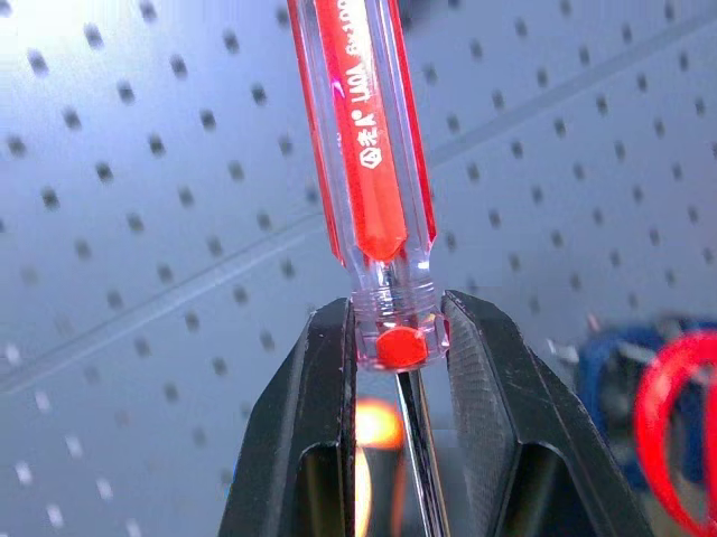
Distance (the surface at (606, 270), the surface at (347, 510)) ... 0.233 metres
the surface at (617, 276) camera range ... 0.247 metres
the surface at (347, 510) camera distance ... 0.064 metres
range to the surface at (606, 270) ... 0.246 metres
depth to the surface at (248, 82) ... 0.211 metres
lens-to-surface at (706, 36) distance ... 0.239 metres
